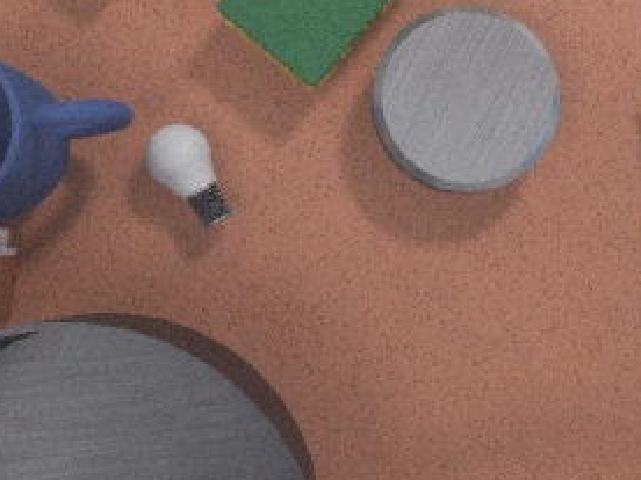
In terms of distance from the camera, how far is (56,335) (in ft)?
2.04

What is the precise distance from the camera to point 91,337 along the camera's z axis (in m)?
0.62

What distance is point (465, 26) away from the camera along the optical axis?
590 millimetres

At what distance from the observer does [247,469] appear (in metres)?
0.62
